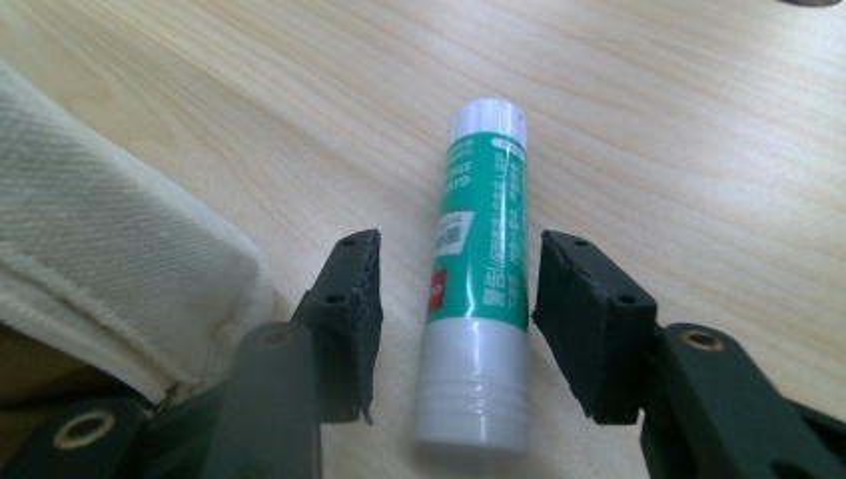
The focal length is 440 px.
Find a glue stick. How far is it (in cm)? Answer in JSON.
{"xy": [471, 414], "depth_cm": 8.8}
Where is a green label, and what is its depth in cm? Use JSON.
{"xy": [477, 290], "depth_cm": 8.9}
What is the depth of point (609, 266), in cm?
8.1
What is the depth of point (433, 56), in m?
0.183
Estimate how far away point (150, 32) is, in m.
0.188
